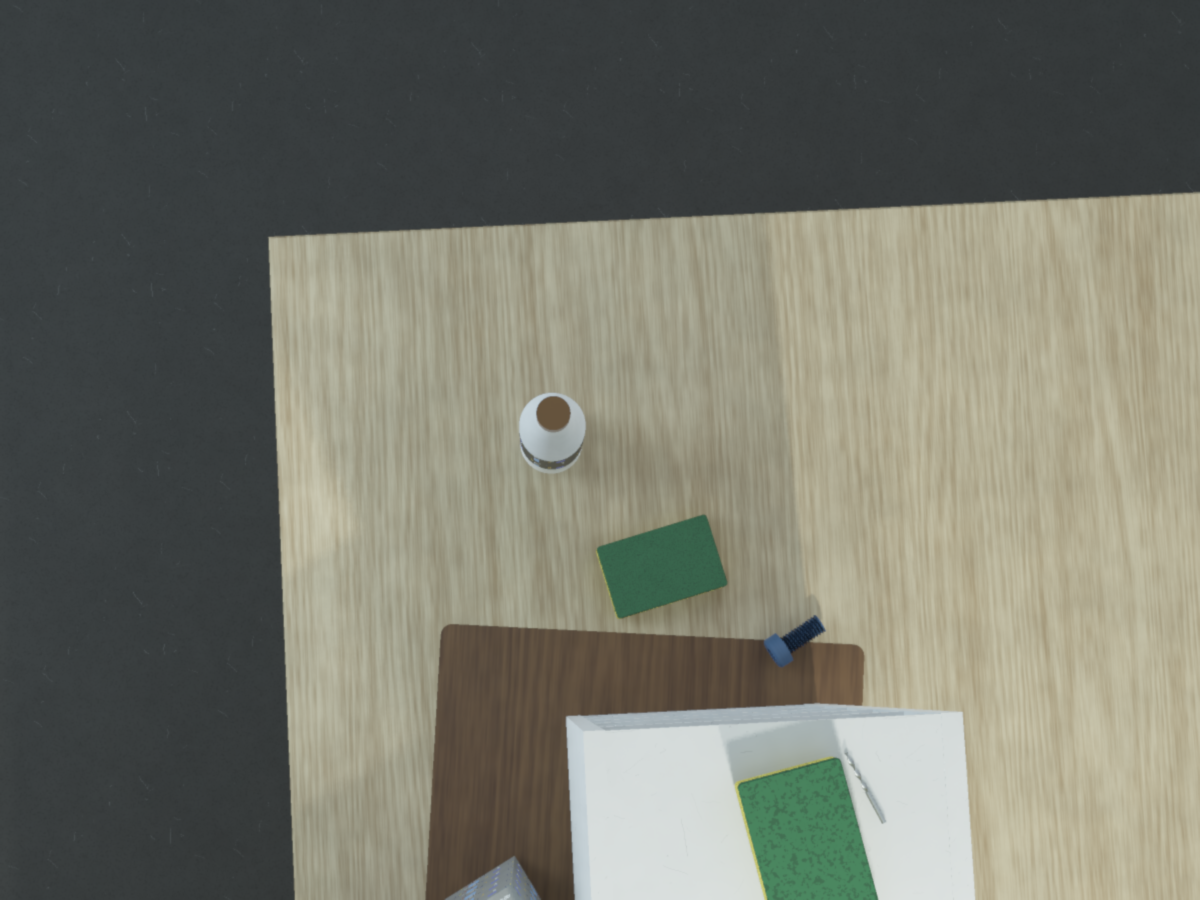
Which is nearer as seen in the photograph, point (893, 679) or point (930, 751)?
point (930, 751)

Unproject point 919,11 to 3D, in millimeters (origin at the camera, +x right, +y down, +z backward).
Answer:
(459, -630, -3144)

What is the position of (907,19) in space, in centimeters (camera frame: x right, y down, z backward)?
(44.1, -61.8, -314.2)

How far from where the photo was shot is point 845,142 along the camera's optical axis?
3120mm

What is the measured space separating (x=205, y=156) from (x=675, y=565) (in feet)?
4.264

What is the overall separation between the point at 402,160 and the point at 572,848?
1315 mm

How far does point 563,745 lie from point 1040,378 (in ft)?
1.920

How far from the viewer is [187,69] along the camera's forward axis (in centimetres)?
310.2

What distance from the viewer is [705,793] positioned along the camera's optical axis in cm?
137.9

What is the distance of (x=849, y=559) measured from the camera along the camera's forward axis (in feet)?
6.934

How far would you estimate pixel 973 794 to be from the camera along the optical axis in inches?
82.39

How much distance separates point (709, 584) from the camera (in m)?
2.079

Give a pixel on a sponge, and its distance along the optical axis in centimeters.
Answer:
[661, 566], 208.0 centimeters

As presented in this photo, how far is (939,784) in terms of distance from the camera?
1384 millimetres

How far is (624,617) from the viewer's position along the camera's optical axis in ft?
6.812

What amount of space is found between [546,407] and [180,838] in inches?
52.92

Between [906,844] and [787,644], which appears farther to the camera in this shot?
[787,644]
